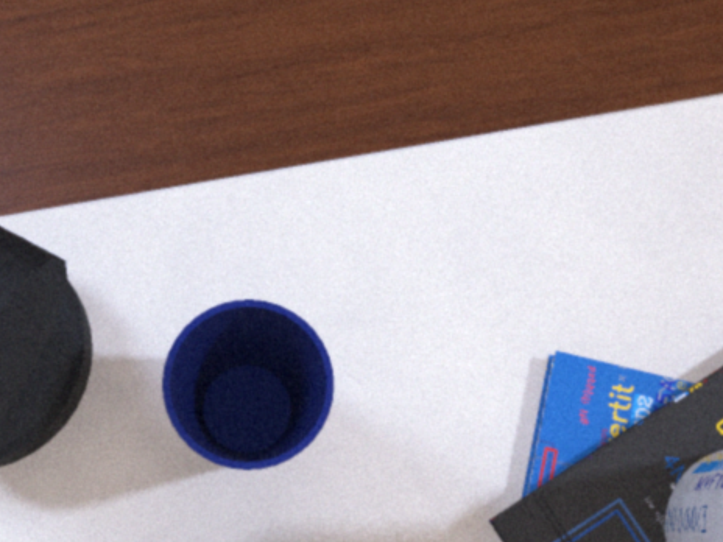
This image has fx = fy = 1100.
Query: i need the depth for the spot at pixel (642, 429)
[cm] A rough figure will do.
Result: roughly 51 cm
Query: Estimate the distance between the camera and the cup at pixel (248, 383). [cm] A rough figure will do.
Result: roughly 51 cm
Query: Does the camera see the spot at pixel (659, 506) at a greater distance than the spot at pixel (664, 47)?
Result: no
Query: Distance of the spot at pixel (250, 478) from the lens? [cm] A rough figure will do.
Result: roughly 50 cm
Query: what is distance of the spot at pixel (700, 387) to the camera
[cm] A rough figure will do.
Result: roughly 51 cm
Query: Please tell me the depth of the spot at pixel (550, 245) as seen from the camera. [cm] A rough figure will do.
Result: roughly 54 cm
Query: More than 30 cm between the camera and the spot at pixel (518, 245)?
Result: yes
